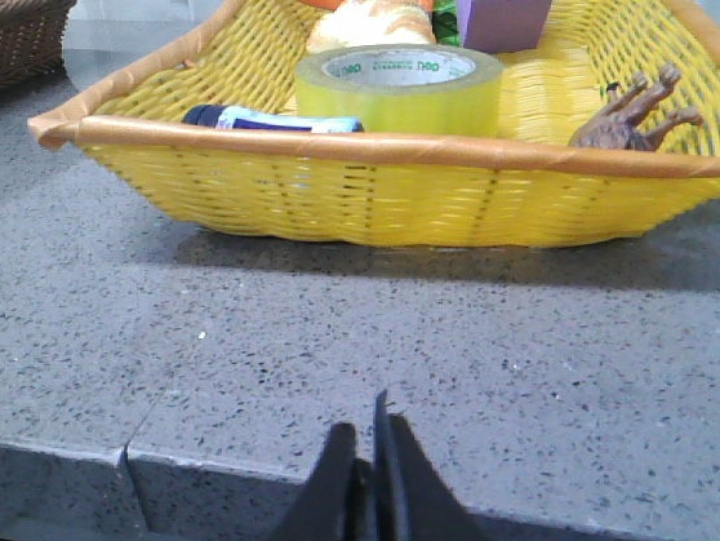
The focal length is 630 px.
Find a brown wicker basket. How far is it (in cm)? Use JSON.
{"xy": [5, 41], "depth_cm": 49.1}
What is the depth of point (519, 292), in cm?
26.0
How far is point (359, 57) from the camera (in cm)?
37.1
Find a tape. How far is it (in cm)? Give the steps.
Pixel: (412, 89)
Opposite edges: (295, 83), (499, 92)
Size in the image = sqrt((499 - 295)^2 + (92 - 83)^2) = 204 px
True size: about 10.3 cm
Distance = focal length * true size / size in the image = 630 * 10.3 / 204 = 31.8 cm
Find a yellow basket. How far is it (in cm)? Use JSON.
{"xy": [519, 187], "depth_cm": 24.2}
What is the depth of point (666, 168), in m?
0.224
